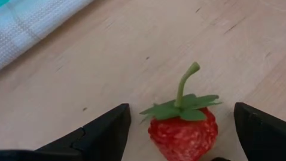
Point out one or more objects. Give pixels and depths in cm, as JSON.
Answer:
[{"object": "red strawberry", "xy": [182, 138], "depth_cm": 8.3}]

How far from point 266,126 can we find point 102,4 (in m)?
0.11

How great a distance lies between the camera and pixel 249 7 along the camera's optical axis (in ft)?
0.40

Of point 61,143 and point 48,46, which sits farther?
point 48,46

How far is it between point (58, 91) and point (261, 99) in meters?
0.12

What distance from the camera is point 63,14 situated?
11.6 centimetres

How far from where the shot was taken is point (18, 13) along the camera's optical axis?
118 millimetres

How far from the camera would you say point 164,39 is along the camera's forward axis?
12.0cm

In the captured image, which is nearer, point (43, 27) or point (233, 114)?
point (233, 114)

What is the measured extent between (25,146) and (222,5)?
14.4cm

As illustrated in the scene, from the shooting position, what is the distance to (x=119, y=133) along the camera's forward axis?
0.295 feet

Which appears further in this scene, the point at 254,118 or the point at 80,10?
the point at 80,10

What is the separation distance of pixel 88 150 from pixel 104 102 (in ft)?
0.17

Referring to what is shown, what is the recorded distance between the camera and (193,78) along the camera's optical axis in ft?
0.38

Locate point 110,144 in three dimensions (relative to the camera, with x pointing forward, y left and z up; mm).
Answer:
(79, 13, -25)

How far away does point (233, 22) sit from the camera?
0.395 ft

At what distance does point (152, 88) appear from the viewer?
0.374ft

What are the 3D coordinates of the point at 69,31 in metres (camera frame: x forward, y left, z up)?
(0.123, 0.045, 0.030)
